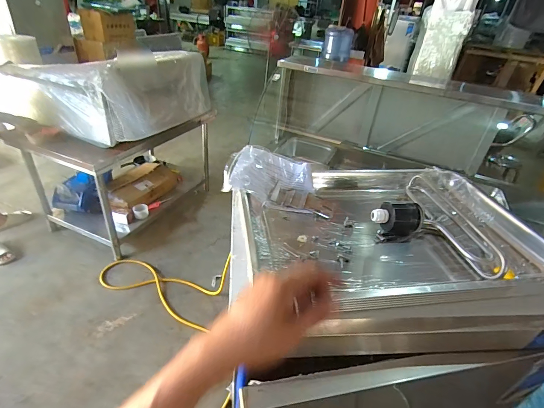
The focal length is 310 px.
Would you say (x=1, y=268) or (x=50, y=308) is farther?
(x=1, y=268)

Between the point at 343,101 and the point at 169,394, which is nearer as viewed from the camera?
the point at 169,394

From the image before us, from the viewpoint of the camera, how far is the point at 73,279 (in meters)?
1.911

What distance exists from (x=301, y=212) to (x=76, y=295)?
174.9 cm

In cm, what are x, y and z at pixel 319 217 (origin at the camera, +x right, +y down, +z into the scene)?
(10.5, 3.0, 69.3)

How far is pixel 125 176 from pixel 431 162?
7.468 ft

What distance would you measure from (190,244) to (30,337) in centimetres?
102.6

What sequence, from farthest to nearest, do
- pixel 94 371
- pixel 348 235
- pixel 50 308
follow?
pixel 50 308
pixel 94 371
pixel 348 235

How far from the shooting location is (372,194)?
2.682ft

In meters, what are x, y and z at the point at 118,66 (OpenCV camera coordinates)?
(-0.831, -0.744, 1.688)

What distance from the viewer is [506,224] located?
69.2cm

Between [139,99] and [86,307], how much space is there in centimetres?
121.8

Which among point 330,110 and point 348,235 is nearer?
point 348,235

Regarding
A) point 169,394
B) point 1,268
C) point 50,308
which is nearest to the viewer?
point 169,394

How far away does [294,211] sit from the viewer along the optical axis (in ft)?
2.309

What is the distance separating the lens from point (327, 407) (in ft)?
4.860

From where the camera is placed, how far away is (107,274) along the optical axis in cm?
196.8

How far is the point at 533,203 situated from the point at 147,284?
2.149 meters

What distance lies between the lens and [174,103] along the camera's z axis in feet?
7.040

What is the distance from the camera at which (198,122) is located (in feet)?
8.226

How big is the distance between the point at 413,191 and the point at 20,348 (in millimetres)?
1981

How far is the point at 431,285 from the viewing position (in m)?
0.516

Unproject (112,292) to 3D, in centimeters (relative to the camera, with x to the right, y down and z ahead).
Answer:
(-95.1, 53.2, 186.8)
